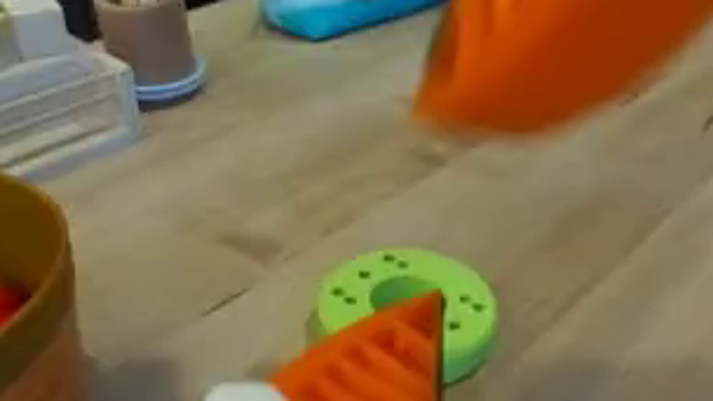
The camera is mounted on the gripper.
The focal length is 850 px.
Q1. Which is closer to where the photo was taken from, point 629,158 or point 348,289?
A1. point 348,289

Q2. How much greater is the camera distance to point 402,24 than to point 235,87?
A2. approx. 11.6 centimeters

Q3. Which is the closer of the two, point 99,170 or the green disc seen at 467,313?
A3. the green disc seen at 467,313

Q4. Quick one: depth of point 702,392?
A4. approx. 38.9 centimeters

